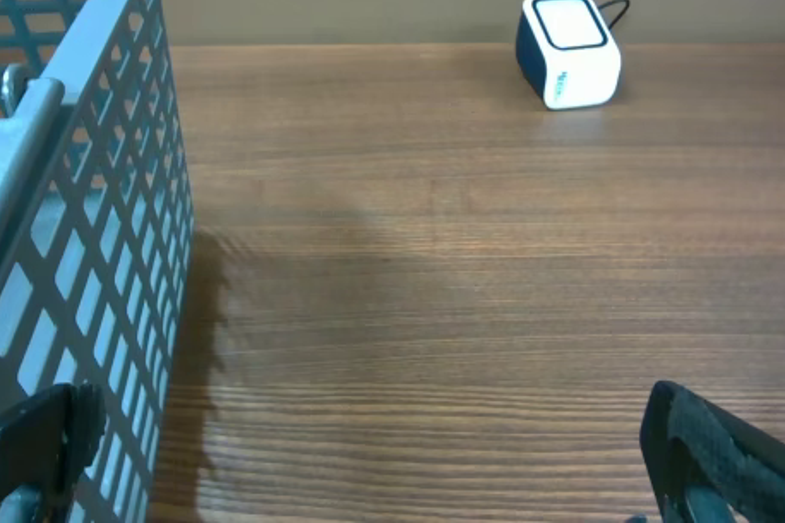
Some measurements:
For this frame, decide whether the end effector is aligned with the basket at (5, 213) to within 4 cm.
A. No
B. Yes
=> A
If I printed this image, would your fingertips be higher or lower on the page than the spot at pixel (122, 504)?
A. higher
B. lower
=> A
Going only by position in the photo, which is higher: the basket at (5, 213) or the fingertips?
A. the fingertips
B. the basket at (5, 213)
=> B
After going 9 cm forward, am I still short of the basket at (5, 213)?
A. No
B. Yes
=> A
